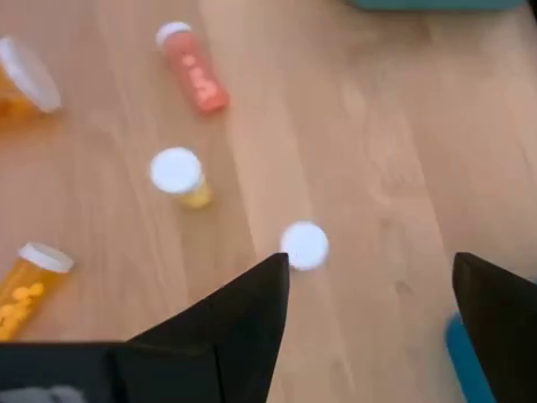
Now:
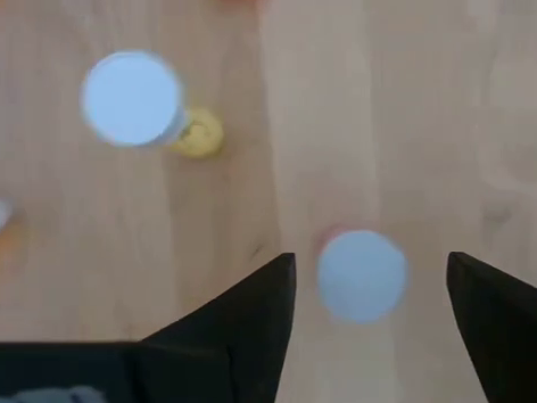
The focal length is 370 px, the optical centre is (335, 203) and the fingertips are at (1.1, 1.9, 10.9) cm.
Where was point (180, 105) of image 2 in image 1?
[201, 170]
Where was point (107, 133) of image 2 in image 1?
[164, 188]
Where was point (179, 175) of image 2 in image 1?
[184, 221]
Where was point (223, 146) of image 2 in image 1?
[213, 199]
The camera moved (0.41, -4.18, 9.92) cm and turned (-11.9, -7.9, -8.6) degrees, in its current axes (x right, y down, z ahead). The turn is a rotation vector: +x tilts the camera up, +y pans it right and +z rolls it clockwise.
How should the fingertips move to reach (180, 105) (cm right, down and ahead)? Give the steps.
Same point in image 1: (201, 170)
Lens distortion: small
Corrected for the turn = (201, 170) rotated by (11.9, 7.9, 8.6) degrees = (264, 77)
Shift in x = 264 - 180 = 84 px
Pixels from centre = 264 - 335 = -71 px
Depth = (focal length * move right - pixels from centre * move ahead) / shift = (370 * 0.41 - (-71) * 9.92) / 84 = (151.7 - (-704.32)) / 84 = 856.02 / 84 = 10.2 cm
Right of the camera = (x - centre x) * depth / focal length = (180 - 335) * 10.2 / 370 = -4.3 cm
Down from the camera = (y - centre y) * depth / focal length = (105 - 203) * 10.2 / 370 = -2.7 cm
Offset = (right, down, depth) - fingertips = (-4.3, -2.7, 10.2) - (1.1, 1.9, 10.9) = (-5.4, -4.6, -0.7) cm
Would closing now pinch that exact spot? no
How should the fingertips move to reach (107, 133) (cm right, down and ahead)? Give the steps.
Same point in image 1: (164, 188)
Lens distortion: small
Corrected for the turn = (164, 188) rotated by (11.9, 7.9, 8.6) degrees = (227, 91)
Shift in x = 227 - 107 = 120 px
Pixels from centre = 227 - 335 = -108 px
Depth = (focal length * move right - pixels from centre * move ahead) / shift = (370 * 0.41 - (-108) * 9.92) / 120 = (151.7 - (-1071.36)) / 120 = 1223.06 / 120 = 10.2 cm
Right of the camera = (x - centre x) * depth / focal length = (107 - 335) * 10.2 / 370 = -6.3 cm
Down from the camera = (y - centre y) * depth / focal length = (133 - 203) * 10.2 / 370 = -1.9 cm
Offset = (right, down, depth) - fingertips = (-6.3, -1.9, 10.2) - (1.1, 1.9, 10.9) = (-7.4, -3.8, -0.7) cm
Would closing now pinch that exact spot? no
